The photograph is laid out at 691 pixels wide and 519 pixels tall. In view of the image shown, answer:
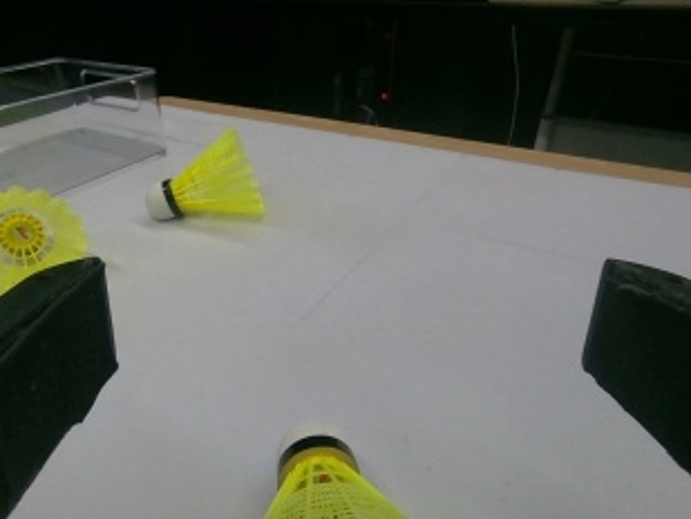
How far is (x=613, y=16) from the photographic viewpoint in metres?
1.078

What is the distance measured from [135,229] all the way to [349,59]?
63.14 inches

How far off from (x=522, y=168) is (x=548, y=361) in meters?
0.242

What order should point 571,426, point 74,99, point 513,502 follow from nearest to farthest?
point 513,502
point 571,426
point 74,99

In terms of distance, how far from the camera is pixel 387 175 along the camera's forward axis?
0.414m

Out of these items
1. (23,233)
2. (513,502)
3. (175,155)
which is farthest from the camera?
(175,155)

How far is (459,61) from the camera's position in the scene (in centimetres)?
162.8

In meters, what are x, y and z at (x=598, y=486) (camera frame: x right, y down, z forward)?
(0.088, 0.080, 0.176)

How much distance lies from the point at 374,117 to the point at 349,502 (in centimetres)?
188.9

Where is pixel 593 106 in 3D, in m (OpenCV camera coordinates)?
(0.738, -0.458, 1.511)

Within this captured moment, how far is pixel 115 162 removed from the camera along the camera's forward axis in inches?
16.21

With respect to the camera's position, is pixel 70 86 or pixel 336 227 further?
pixel 70 86

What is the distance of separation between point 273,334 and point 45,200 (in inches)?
5.76

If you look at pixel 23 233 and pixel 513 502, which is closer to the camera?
pixel 513 502

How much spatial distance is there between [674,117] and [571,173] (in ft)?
4.213

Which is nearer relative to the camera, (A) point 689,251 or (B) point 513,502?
(B) point 513,502

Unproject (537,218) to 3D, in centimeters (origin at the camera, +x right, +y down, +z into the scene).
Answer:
(13.4, -2.9, 35.1)

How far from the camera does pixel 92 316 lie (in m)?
0.078

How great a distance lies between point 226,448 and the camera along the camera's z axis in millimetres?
183

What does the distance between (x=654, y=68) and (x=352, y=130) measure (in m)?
1.275

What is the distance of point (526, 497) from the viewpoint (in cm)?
17.1

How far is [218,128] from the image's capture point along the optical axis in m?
0.529

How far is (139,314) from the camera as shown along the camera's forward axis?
0.251 m
